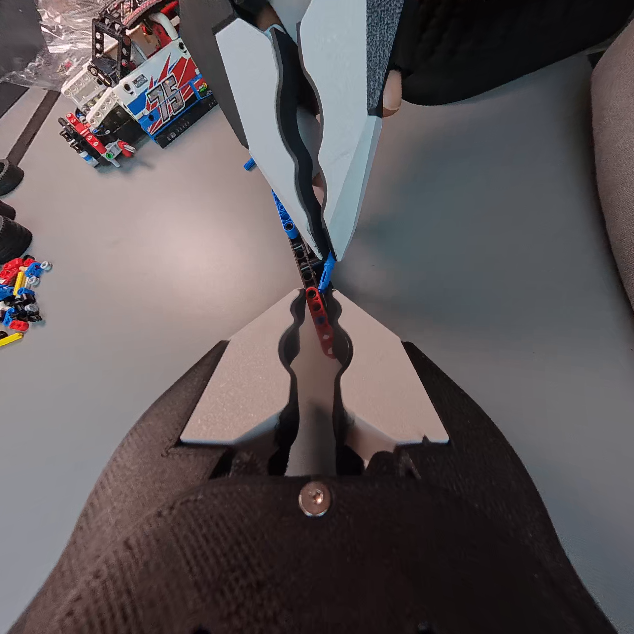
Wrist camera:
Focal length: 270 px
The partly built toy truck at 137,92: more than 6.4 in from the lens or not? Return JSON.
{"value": true}

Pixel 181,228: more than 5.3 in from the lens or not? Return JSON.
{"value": true}

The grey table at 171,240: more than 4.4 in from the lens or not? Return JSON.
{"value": true}

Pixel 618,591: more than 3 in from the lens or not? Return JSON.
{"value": true}

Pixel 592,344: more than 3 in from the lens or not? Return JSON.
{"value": true}

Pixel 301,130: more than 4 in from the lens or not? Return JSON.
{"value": true}

